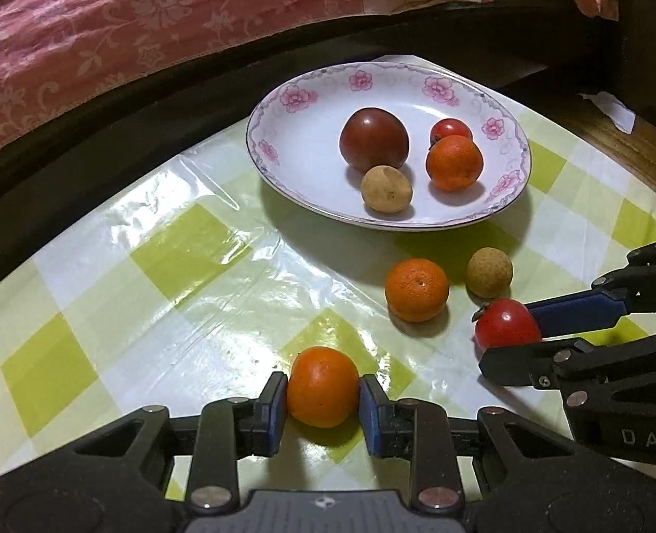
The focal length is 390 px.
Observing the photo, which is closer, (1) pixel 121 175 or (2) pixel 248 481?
(2) pixel 248 481

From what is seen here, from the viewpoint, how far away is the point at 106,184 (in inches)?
9.47

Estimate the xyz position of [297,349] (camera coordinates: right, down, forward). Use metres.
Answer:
(-0.014, 0.039, 0.179)

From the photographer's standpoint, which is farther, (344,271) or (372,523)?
(344,271)

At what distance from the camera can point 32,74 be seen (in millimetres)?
166

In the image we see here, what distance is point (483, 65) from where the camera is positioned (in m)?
0.491

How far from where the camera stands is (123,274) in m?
0.205

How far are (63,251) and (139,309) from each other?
0.272ft

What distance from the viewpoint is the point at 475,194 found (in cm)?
22.5

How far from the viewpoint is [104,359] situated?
0.173 meters

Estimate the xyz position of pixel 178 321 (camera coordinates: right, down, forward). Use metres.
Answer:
(-0.077, 0.028, 0.188)

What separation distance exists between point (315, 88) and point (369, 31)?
11.0cm

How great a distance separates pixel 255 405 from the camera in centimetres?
11.3

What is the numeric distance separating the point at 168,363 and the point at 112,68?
0.196 meters

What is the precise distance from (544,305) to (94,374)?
0.735 feet

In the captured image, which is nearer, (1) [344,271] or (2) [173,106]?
(1) [344,271]

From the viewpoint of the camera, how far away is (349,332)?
184mm

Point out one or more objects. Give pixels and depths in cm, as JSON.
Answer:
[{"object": "white plate", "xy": [300, 150], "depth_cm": 25.4}, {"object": "dark red fruit", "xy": [374, 140], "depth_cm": 21.6}, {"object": "bed", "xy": [113, 36], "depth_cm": 19.3}, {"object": "plated mandarin", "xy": [454, 163], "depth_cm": 21.1}, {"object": "plated tomato", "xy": [451, 129], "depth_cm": 23.2}, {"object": "worktop", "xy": [165, 269], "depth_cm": 20.8}]
